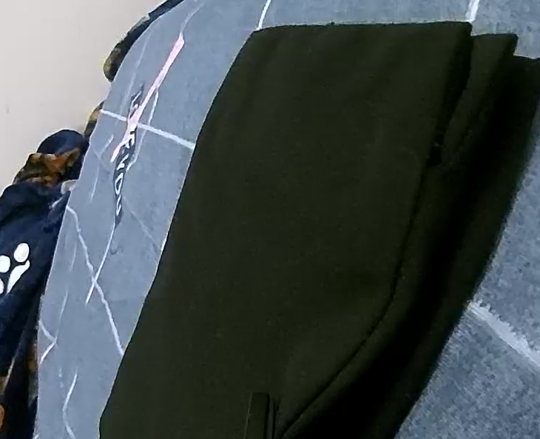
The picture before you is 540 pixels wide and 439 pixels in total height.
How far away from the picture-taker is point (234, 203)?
157 mm

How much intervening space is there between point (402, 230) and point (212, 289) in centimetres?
7.9

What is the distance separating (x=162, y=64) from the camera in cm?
33.8

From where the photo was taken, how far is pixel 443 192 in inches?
3.60

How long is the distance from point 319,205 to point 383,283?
33mm

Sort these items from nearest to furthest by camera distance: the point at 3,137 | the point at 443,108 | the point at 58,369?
the point at 443,108, the point at 58,369, the point at 3,137

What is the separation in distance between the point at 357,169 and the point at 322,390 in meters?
0.055

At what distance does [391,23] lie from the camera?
0.130 metres

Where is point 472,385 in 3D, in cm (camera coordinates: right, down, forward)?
(3.9, 3.1, 7.8)

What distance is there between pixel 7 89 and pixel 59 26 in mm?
115

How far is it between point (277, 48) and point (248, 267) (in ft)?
0.284

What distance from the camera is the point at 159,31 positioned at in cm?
38.8

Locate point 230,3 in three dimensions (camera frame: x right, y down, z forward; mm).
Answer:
(-25, -133, 256)

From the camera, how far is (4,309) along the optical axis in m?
0.481

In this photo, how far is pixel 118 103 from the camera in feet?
1.463

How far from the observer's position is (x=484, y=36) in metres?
0.094

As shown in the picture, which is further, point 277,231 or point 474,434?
point 277,231

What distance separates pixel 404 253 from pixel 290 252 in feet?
0.129

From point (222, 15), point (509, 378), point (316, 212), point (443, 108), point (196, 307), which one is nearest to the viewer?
point (509, 378)

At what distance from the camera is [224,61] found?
0.748ft

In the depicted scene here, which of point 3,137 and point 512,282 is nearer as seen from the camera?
point 512,282

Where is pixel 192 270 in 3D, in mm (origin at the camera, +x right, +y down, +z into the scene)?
(-29, 19, 168)

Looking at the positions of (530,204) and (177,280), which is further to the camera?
(177,280)
